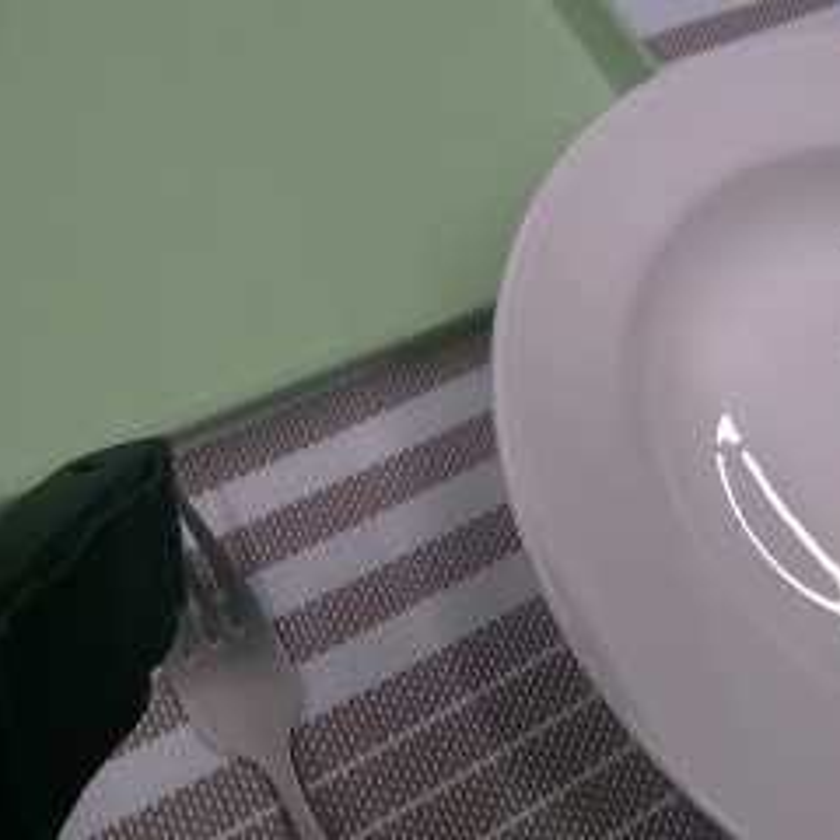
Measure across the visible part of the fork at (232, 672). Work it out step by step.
Actual span ≈ 2.3 cm
Endpoints: (180, 702), (281, 646)
Span in pixels = √((281 − 180)² + (702 − 646)²) = 115 px
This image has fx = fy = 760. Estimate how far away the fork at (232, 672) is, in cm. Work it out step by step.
Distance = focal length × actual span ÷ span in pixels = 760 × 2.3 ÷ 115 = 15.2 cm
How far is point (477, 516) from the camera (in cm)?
18.2
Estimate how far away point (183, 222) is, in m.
0.201
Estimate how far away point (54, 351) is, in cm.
18.4
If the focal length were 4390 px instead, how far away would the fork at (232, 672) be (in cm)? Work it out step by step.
Distance = focal length × actual span ÷ span in pixels = 4390 × 2.3 ÷ 115 = 87.8 cm
